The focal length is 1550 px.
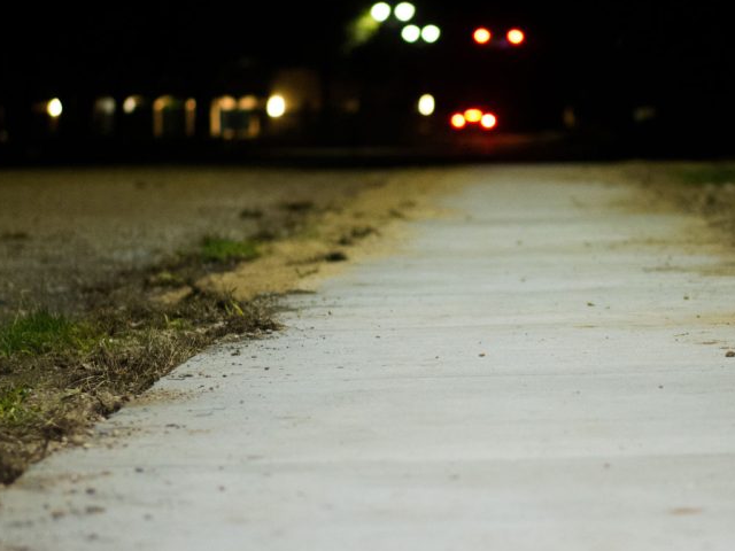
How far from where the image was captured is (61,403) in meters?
7.92

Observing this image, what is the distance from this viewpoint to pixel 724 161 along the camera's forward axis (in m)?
42.4

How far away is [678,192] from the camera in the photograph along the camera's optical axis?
27861mm

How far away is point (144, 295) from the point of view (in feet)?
43.9

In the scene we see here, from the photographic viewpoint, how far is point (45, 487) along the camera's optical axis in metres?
6.18

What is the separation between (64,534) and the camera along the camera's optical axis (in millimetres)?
5547

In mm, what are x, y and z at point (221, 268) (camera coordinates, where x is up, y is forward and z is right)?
(74, 15747, -1463)

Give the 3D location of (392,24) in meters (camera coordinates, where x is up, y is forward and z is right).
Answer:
(5.47, 34.04, 0.54)

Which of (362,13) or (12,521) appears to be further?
(362,13)

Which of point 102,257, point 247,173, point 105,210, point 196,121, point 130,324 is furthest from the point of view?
point 196,121

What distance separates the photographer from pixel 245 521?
5635mm

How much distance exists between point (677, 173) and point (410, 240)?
18.6 m

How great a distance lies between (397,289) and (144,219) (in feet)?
36.8

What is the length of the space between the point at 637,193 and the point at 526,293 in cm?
1581

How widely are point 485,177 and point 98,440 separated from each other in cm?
2767

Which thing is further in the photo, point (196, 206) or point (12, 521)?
point (196, 206)

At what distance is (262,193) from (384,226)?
10.7 m

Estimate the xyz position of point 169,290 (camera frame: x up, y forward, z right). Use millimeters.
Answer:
(-136, 13646, -1712)

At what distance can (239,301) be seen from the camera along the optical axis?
39.9 ft

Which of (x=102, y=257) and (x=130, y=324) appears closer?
(x=130, y=324)

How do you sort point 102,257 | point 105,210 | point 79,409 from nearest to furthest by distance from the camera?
1. point 79,409
2. point 102,257
3. point 105,210

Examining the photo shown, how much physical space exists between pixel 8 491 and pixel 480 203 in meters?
18.8

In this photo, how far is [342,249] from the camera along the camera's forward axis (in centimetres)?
1683
